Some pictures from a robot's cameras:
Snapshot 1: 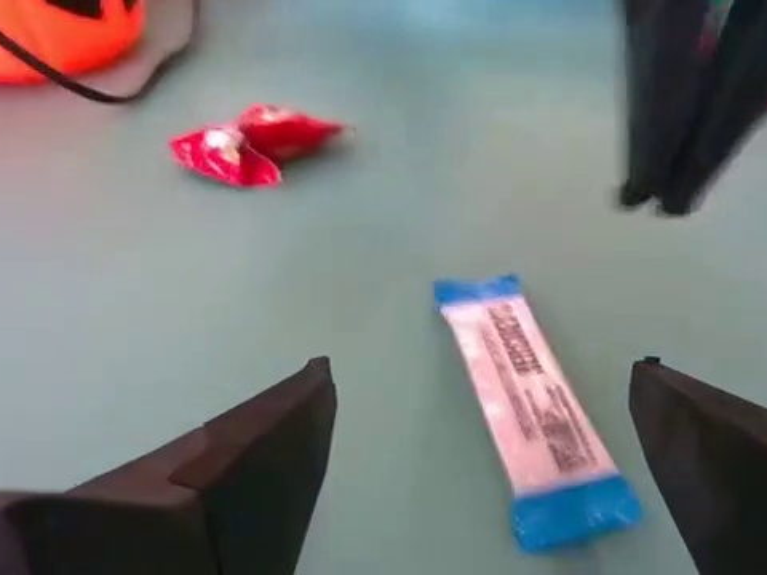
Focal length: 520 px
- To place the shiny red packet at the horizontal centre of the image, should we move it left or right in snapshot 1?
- Right
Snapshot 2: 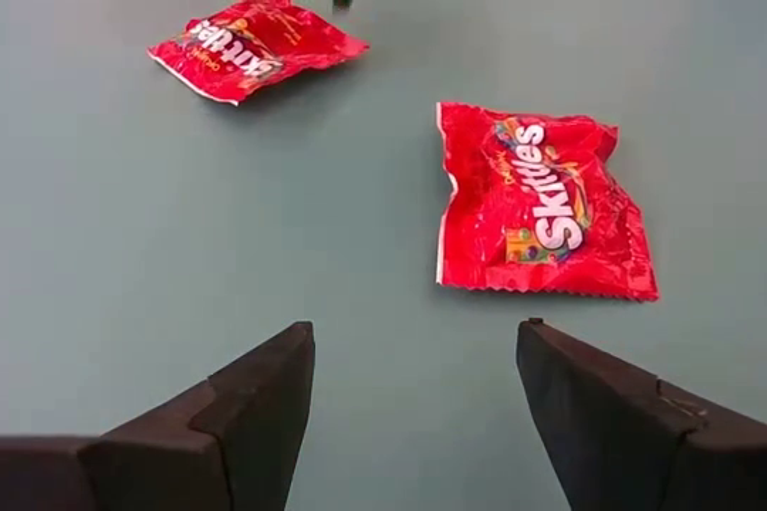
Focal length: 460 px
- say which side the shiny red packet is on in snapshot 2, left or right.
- Right
